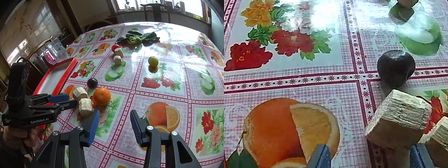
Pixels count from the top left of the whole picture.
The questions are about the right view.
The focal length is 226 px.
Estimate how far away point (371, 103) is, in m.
0.157
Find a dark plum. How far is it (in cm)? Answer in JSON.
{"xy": [396, 68], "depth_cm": 15.4}
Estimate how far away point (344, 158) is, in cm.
13.4
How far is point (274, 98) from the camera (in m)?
0.148
